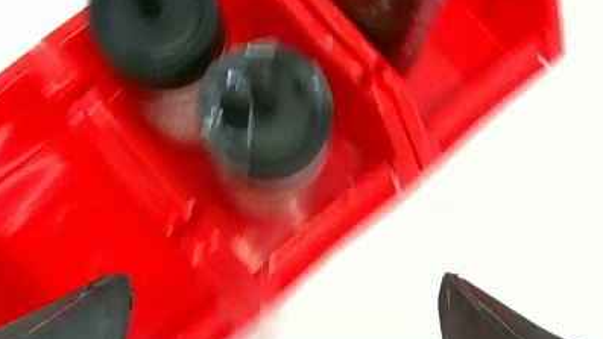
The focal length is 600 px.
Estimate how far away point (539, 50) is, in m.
0.353
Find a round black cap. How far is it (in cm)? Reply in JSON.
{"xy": [154, 8], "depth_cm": 26.1}
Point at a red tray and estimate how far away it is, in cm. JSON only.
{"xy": [40, 190], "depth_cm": 36.4}
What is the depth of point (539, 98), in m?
0.392
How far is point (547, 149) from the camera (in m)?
0.386
